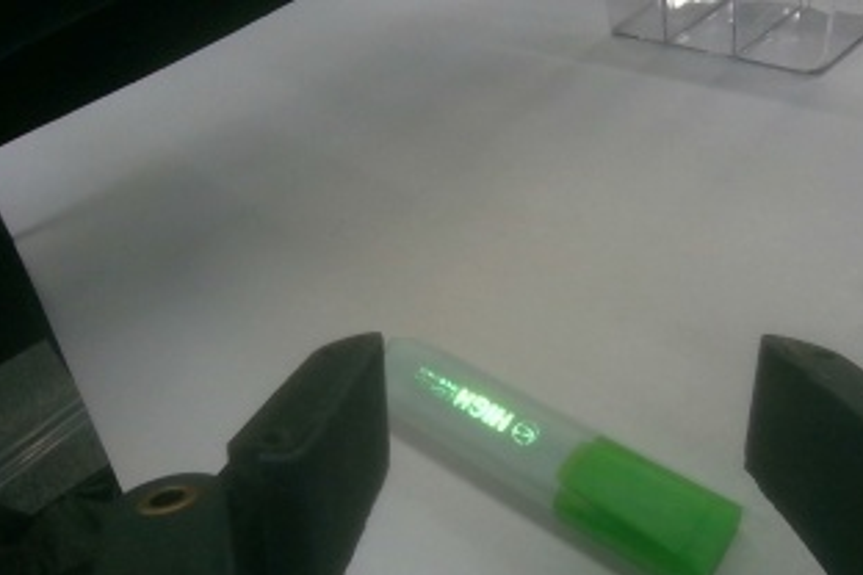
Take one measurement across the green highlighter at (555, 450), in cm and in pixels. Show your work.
Physical size: about 2.4 cm
Opposite edges: (530, 499), (571, 420)
Size in pixels = sqrt((571 - 530)^2 + (499 - 420)^2) = 89 px
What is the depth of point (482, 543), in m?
0.16
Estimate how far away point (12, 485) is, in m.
1.10
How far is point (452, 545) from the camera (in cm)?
16.2
